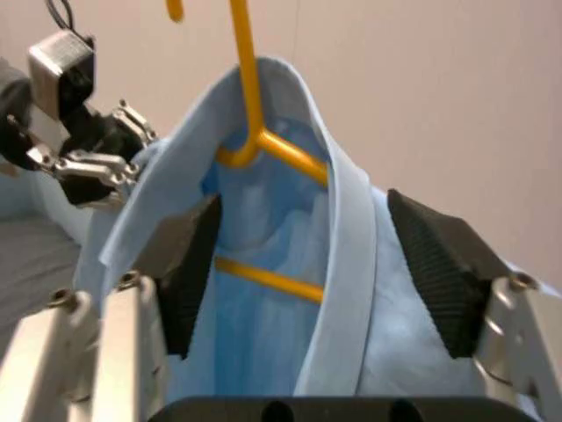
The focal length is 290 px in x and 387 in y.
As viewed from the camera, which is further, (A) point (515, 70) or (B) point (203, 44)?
(B) point (203, 44)

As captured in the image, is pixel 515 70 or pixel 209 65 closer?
pixel 515 70

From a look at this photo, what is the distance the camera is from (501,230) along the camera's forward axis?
577mm

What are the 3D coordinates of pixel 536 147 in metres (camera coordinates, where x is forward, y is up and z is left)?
(0.524, 0.091, -0.476)

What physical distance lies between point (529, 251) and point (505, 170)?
0.132m

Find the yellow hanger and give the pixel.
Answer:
(272, 149)

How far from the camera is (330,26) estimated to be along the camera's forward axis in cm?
64.1

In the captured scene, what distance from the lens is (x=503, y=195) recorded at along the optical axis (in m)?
0.563

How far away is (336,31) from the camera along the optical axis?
0.637 metres

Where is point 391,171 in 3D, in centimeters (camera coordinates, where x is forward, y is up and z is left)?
(65.6, 7.1, -25.8)

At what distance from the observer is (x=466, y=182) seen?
589mm

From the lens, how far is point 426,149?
0.611 m

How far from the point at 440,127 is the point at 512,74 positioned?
0.426 ft

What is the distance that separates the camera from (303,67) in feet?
2.260

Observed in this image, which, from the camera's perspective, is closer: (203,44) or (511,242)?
(511,242)

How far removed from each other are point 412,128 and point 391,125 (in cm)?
4.4

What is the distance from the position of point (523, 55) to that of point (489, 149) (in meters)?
0.130

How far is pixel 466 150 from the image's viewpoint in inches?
22.68

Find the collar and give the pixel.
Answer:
(351, 229)
